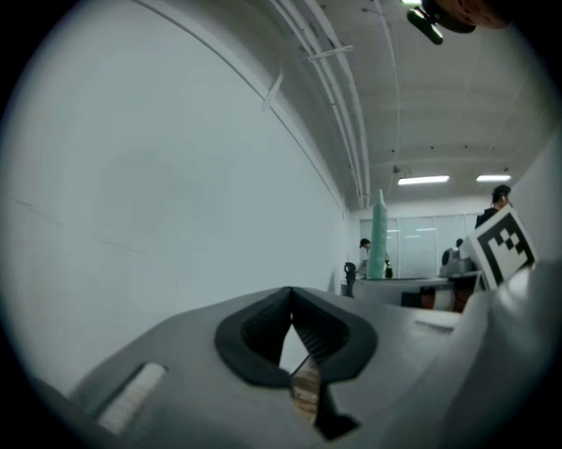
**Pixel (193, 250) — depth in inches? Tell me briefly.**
Around 15.3 in.

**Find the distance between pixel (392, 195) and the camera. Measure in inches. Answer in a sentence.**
The depth is 117.3 in.

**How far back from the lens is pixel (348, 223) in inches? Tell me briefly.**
About 115.9 in.

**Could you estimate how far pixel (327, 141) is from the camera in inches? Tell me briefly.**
67.9 in from the camera.

